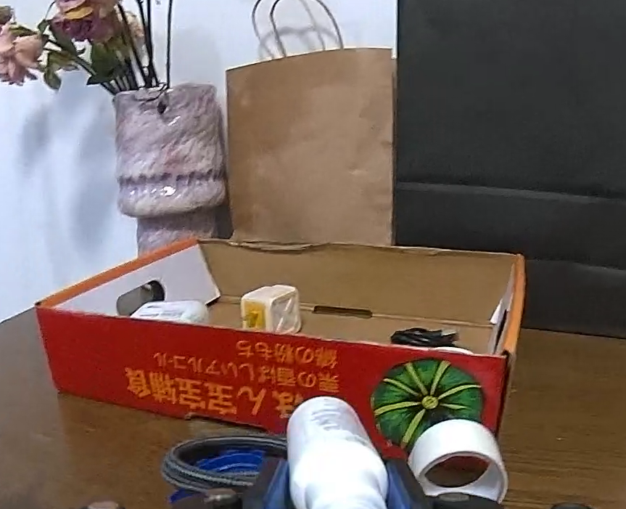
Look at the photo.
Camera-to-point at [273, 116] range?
59.0 cm

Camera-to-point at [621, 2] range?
38.0 cm

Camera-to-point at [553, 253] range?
44.9 cm

